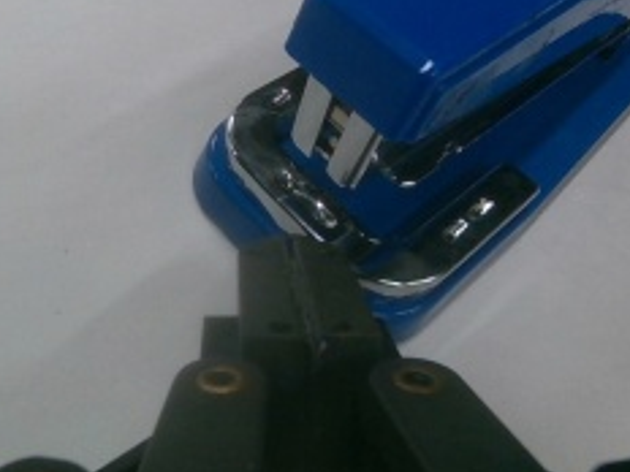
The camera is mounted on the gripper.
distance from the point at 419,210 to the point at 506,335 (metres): 0.033
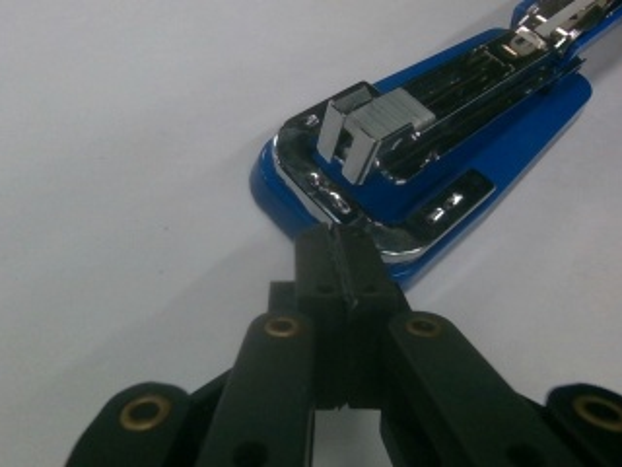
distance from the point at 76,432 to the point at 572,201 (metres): 0.161
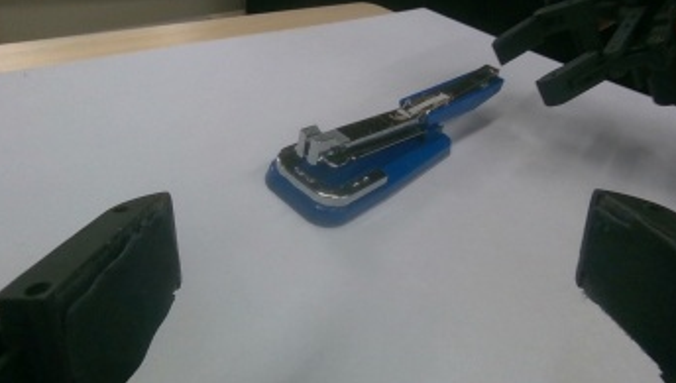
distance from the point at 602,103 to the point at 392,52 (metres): 0.228
